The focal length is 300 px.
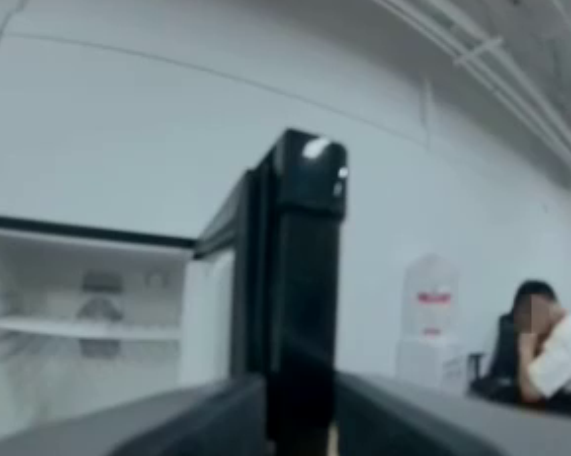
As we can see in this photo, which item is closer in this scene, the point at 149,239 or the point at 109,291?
the point at 149,239

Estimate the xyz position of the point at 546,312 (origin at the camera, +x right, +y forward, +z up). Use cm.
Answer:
(113.3, 101.1, -37.1)

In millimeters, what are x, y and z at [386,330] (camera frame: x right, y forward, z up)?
(593, 1645, -609)

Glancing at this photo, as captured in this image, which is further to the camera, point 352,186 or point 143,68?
point 352,186

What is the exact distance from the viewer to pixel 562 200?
12.012ft

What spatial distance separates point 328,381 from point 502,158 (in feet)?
11.668

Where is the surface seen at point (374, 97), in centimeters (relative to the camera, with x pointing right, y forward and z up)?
(60.2, 188.3, 89.4)

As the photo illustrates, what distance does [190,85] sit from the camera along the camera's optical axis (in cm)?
132.5

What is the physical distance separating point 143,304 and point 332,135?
1.389 m

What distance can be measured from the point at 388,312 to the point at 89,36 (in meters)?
2.159

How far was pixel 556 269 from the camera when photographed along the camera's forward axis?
3.180 m

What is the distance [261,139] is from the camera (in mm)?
1455

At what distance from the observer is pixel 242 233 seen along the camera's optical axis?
11.1 centimetres

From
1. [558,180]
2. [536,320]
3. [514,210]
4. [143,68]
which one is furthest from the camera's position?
[558,180]

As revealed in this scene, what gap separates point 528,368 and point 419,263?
2.982ft

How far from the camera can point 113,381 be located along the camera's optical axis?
591mm

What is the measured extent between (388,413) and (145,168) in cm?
131.4

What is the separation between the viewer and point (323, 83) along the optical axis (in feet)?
5.564

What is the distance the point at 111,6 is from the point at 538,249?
14.722 ft

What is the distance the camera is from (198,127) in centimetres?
131.6

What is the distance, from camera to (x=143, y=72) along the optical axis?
4.028 feet

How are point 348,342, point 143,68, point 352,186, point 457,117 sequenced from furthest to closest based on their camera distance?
point 457,117
point 352,186
point 348,342
point 143,68

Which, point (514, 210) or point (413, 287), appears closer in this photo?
point (413, 287)
